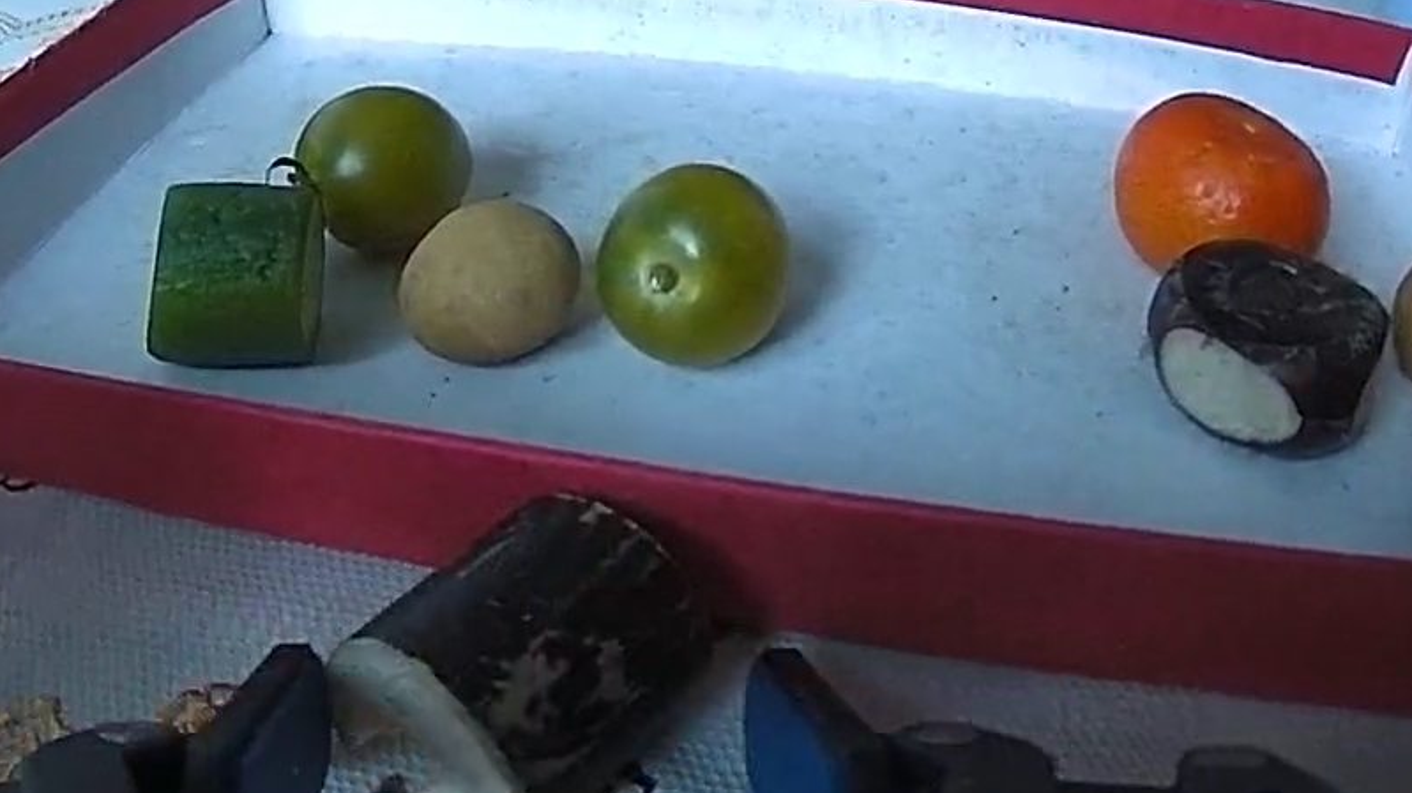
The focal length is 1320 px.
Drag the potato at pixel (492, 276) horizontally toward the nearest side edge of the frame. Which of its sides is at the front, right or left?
Left
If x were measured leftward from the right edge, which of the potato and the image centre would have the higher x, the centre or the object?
The object
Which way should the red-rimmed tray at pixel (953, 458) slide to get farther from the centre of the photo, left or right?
Right
